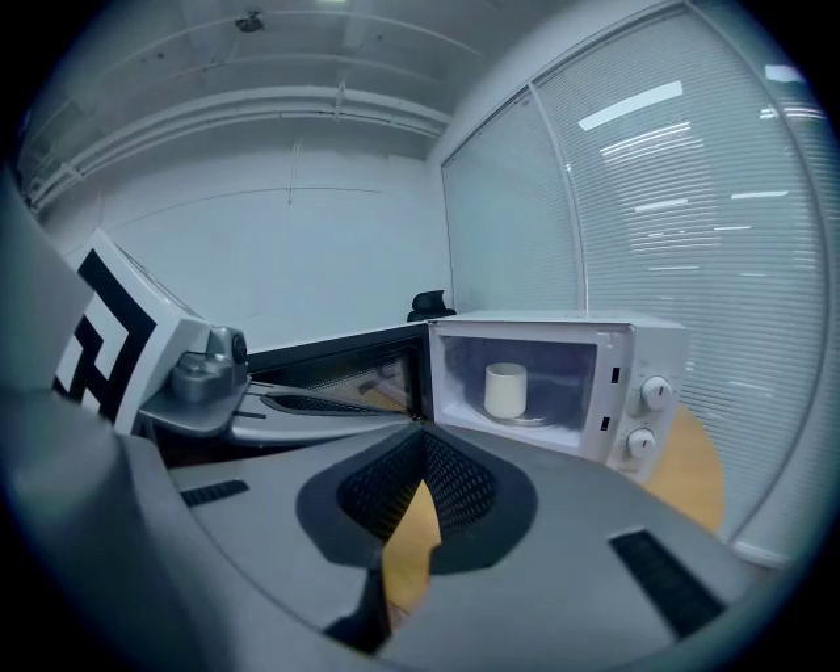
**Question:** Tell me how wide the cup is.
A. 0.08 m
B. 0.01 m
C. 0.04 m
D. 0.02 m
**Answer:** A. 0.08 m

